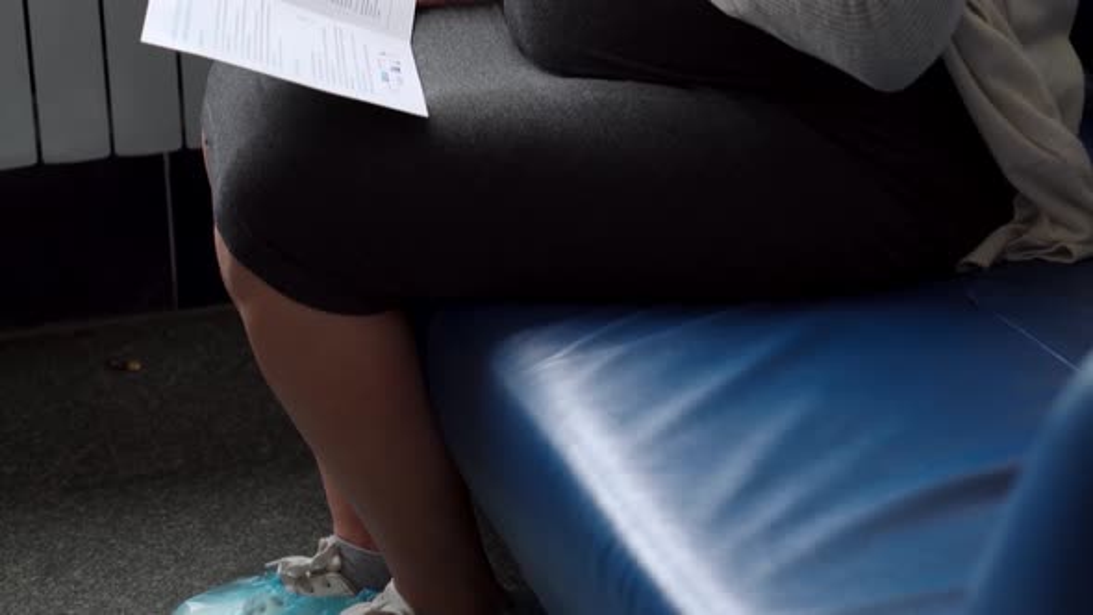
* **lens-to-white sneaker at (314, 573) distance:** 261 cm
